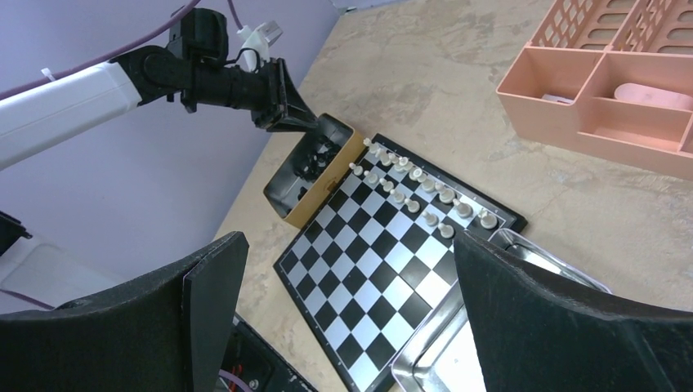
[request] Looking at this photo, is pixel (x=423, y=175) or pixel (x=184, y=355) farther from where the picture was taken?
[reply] Pixel (x=423, y=175) is deeper.
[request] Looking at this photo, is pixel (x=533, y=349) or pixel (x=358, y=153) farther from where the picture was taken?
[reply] Pixel (x=358, y=153) is deeper.
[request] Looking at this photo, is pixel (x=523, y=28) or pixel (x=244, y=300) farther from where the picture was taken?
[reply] Pixel (x=244, y=300) is deeper.
